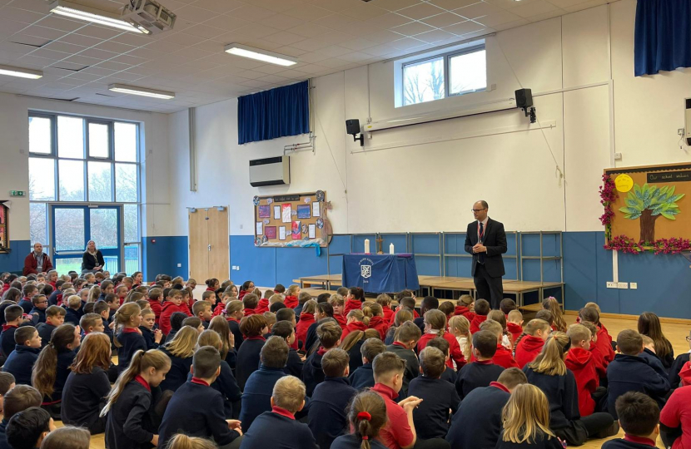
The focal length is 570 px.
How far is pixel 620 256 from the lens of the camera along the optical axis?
881 cm

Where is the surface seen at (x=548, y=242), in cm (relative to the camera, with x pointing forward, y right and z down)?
(951, 337, 30)

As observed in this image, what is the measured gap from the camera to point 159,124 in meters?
16.4

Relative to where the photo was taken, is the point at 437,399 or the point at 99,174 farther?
the point at 99,174

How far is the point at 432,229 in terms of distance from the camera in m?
11.0

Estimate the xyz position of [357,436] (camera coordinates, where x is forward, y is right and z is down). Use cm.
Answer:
(245, 5, 91)

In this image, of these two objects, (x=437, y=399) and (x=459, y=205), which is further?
(x=459, y=205)

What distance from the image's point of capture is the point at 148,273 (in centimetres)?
1611

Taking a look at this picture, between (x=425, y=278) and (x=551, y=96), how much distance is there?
12.4ft

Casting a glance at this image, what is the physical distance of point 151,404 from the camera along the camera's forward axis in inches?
139

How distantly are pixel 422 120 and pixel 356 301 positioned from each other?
5483mm

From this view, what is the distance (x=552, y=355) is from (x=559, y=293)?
628 centimetres

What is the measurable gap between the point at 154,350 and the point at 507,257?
24.9 ft

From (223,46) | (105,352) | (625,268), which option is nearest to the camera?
(105,352)

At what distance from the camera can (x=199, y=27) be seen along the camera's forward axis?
31.1 ft

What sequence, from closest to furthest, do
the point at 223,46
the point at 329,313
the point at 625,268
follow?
the point at 329,313, the point at 625,268, the point at 223,46

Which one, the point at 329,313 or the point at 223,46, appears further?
the point at 223,46

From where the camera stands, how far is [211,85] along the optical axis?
13359 millimetres

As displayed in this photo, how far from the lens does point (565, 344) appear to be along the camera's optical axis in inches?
161

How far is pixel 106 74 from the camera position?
1226cm

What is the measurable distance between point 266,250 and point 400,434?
1149 centimetres

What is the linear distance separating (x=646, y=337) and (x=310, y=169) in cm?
961

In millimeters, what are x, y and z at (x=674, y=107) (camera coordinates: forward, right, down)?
(8219, 4738, -1683)
